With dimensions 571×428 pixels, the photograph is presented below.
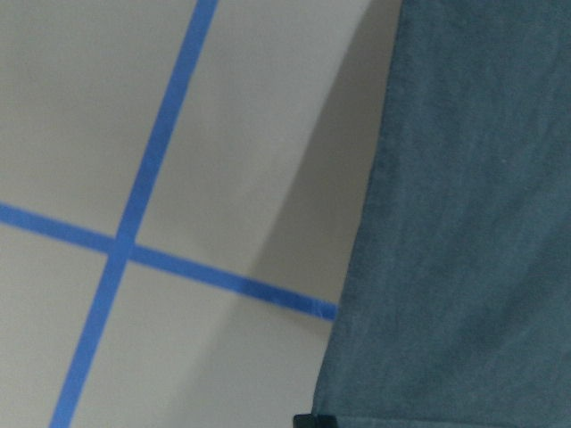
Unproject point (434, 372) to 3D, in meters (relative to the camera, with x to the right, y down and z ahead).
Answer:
(0.081, 0.085, 0.227)

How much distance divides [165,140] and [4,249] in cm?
9.8

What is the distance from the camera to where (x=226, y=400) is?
0.758 feet

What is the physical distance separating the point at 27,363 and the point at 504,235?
265mm

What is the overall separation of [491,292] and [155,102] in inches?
8.19

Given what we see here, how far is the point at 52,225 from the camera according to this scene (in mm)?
211

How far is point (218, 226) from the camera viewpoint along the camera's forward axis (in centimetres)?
22.2

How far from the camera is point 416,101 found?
218 mm

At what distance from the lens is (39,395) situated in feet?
0.714

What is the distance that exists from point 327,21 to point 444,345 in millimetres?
187

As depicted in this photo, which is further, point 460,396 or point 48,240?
point 460,396

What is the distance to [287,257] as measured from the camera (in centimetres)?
22.9

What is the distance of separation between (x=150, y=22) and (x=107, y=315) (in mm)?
153

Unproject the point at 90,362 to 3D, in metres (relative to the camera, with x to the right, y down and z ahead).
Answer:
(-0.104, 0.078, 0.220)

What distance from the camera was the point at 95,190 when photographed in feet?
0.698

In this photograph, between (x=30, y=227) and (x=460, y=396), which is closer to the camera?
(x=30, y=227)

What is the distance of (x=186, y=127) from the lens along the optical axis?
0.216 meters

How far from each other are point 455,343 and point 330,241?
8.9 centimetres

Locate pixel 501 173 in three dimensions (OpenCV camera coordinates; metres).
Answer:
(0.118, -0.024, 0.226)

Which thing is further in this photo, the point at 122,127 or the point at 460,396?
the point at 460,396

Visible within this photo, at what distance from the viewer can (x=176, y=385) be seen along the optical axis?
0.227 meters
